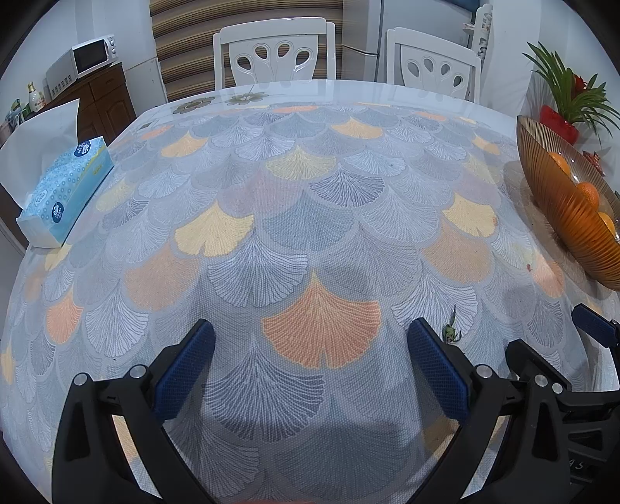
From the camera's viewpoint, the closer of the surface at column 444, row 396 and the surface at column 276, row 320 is the surface at column 444, row 396.
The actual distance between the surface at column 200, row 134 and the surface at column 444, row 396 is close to 30.7 centimeters.
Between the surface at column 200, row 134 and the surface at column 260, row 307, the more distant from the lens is the surface at column 200, row 134.
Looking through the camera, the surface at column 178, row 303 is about 11.8 centimeters away.
